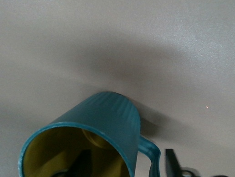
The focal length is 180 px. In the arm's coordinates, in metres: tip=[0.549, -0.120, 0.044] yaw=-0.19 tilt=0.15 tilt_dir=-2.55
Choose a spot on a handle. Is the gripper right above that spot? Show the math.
Handle: at (153, 168)
Going straight down, the gripper lands at: (134, 133)
Error right in the image ~ 0.023 m
Error up in the image ~ -0.021 m
Image right, in the arm's axes = (cos(yaw), sin(yaw)) = (cos(-0.19), sin(-0.19)) = (0.982, -0.189)
Image up, in the arm's axes = (-sin(yaw), cos(yaw)) = (0.189, 0.982)
Move = error right * image right + error up * image up = 0.023 * (0.982, -0.189) + (-0.021) * (0.189, 0.982) = (0.019, -0.025) m
New position = tip + move = (0.549, -0.120) + (0.019, -0.025) = (0.568, -0.145) m
Length of the move = sqrt(0.019**2 + (-0.025)**2) = 0.031 m
Lined up (within 0.02 m)? 0.031 >= 0.02, so no
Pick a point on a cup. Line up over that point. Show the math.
Cup: at (107, 118)
Going straight down, the gripper lands at: (134, 133)
Error right in the image ~ -0.011 m
Error up in the image ~ 0.045 m
Image right, in the arm's axes = (cos(yaw), sin(yaw)) = (cos(-0.19), sin(-0.19)) = (0.982, -0.189)
Image up, in the arm's axes = (-sin(yaw), cos(yaw)) = (0.189, 0.982)
Move = error right * image right + error up * image up = -0.011 * (0.982, -0.189) + 0.045 * (0.189, 0.982) = (-0.002, 0.046) m
New position = tip + move = (0.549, -0.120) + (-0.002, 0.046) = (0.547, -0.074) m
Length of the move = sqrt((-0.002)**2 + 0.046**2) = 0.046 m
Lined up before the move (within 0.02 m)? 0.046 >= 0.02, so no
